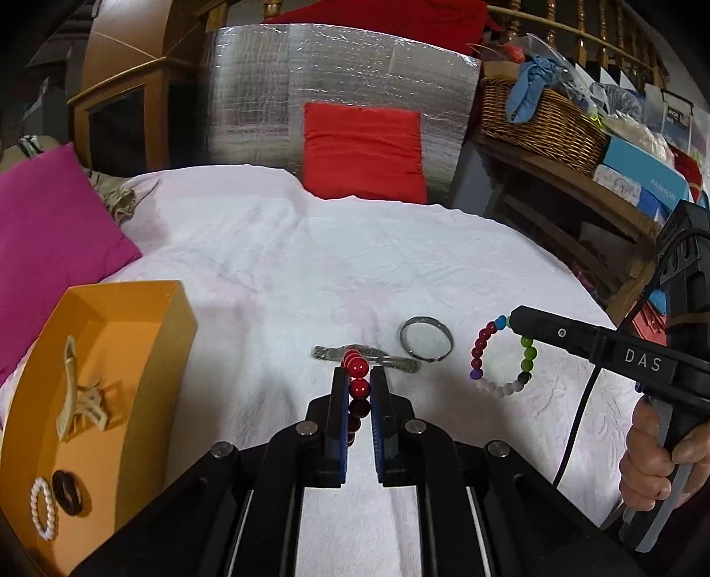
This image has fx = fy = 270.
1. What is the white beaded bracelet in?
The orange-yellow box.
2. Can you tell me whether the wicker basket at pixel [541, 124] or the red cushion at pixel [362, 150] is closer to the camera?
The wicker basket, it seems.
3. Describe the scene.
A black gripper holds beads above a surface covered with a white cloth, with other bracelets and an open box nearby. A hand holds a second black device marked DAS at the right. Cushions, wooden furniture and a cluttered shelf surround the cloth.
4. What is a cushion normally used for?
It is used for comfort and support when sitting or leaning.
